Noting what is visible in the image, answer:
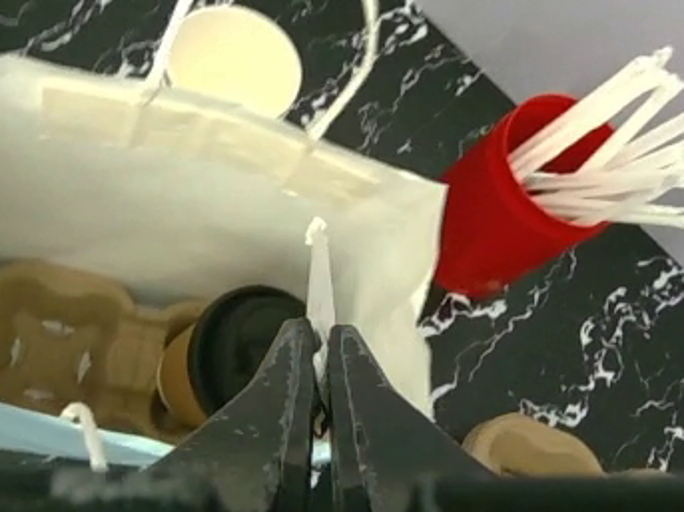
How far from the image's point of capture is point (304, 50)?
2.251 ft

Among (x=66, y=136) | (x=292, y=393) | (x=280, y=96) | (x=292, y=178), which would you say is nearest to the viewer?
(x=292, y=393)

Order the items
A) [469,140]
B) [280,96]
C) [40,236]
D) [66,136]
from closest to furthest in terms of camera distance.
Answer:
[66,136] → [40,236] → [280,96] → [469,140]

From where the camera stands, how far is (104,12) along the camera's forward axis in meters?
0.63

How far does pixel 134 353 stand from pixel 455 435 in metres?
0.26

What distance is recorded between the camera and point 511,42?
71.0 cm

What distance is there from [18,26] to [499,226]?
0.40m

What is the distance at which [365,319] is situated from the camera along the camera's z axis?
1.292 feet

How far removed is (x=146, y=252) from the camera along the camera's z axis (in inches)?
18.66

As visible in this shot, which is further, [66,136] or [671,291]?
[671,291]

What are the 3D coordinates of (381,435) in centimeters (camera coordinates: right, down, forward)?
(0.5, 2.1, 9.1)

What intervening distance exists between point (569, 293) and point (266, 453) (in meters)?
0.65

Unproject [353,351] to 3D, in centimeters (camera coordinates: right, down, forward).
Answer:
(0.2, 1.5, 12.5)

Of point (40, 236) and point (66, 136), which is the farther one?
point (40, 236)

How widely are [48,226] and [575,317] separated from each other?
0.45m

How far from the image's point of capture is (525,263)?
590 mm

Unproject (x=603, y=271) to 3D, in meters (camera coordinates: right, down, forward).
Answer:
(0.238, 0.014, 0.716)

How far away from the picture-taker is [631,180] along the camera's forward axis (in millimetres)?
536

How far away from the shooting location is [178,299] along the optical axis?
0.53m

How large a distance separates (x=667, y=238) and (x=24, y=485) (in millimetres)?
777

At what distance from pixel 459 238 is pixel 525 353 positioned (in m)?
0.13

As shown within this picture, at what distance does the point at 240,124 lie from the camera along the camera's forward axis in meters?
0.34

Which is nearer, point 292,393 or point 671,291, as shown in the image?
point 292,393
